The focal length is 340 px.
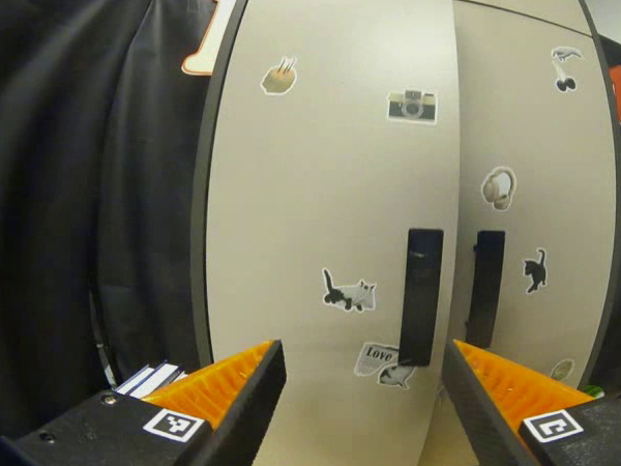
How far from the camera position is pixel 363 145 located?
24.9 centimetres

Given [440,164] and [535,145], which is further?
[535,145]

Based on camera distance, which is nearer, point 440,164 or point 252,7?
point 440,164

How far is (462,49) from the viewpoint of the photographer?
11.42 inches

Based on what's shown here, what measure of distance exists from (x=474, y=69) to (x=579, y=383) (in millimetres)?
492

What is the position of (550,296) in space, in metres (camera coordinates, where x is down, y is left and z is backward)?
(0.092, -0.266, -0.299)

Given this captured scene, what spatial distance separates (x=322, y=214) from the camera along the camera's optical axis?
0.260 meters

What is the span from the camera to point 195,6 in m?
0.642

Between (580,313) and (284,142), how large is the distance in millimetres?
404

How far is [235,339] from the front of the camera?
0.937 feet

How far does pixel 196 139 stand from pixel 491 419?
0.736 metres

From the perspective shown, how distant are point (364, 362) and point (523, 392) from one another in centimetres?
18.4

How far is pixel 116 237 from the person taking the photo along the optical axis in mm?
665

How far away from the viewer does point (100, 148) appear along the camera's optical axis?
24.78 inches

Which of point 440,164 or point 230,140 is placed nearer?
point 440,164

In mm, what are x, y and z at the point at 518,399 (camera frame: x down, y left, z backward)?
(68, -66, -84)

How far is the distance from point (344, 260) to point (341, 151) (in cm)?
9.8

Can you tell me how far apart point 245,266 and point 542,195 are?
0.313m

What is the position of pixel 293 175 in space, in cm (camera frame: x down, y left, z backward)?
(-5.2, 1.4, -26.4)

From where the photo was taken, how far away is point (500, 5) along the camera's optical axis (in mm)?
286

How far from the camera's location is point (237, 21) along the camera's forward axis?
0.907 feet
